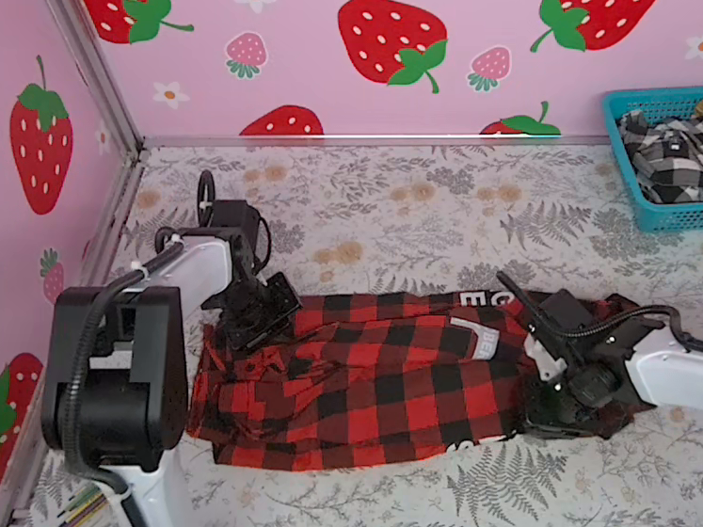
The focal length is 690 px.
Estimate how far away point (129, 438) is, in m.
0.511
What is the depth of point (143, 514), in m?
0.568
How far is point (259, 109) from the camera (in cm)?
121.9
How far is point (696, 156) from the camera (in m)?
1.086
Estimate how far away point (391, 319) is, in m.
0.978
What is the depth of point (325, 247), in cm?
109.6
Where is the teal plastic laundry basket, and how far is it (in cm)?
(695, 156), 108.6 cm
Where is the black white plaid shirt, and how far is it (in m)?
(676, 160), 1.069 m
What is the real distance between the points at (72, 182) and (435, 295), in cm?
59.4
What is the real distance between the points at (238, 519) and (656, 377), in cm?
53.2
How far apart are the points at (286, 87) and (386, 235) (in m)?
0.317
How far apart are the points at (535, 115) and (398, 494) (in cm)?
69.1
